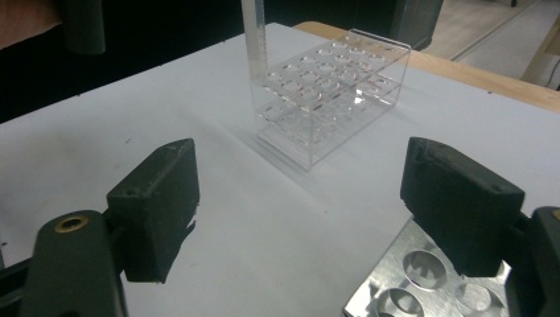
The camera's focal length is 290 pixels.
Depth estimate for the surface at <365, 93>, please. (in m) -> Roughly 0.349 m from the viewpoint.
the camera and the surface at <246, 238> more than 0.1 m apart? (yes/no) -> Yes
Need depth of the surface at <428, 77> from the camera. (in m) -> About 0.393 m.
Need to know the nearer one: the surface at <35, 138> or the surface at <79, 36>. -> Looks like the surface at <79, 36>.
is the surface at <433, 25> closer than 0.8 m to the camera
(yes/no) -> No
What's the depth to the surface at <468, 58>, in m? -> It's about 1.883 m away.
